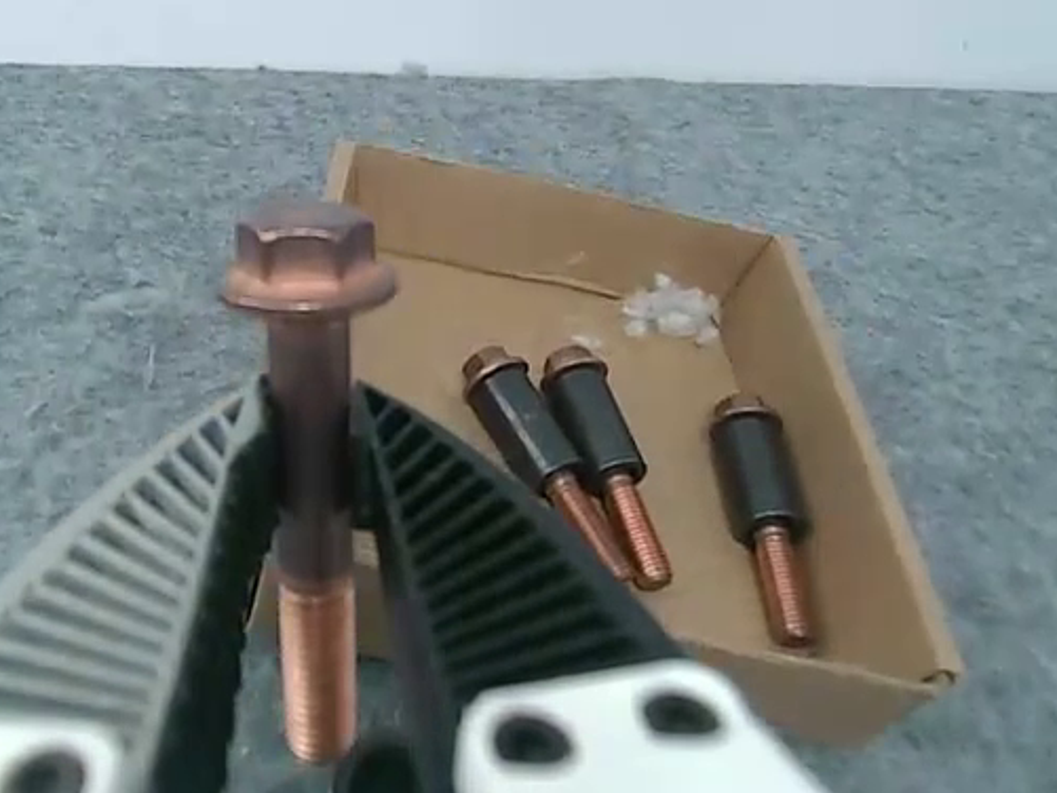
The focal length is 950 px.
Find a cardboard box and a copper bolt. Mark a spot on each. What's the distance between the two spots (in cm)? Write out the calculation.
Cardboard box: pixel (513, 262), depth ~ 33.0 cm
Copper bolt: pixel (570, 494), depth ~ 25.2 cm
Difference in the image plane ~ 6.5 cm
Depth difference = 33.0 - 25.2 = 7.8 cm
Straight-line distance = sqrt(difference in the image plane**2 + depth difference**2) = sqrt(6.5**2 + 7.8**2) = 10.2 cm
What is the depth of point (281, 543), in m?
0.122
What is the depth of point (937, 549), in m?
0.279
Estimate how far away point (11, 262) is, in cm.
29.6
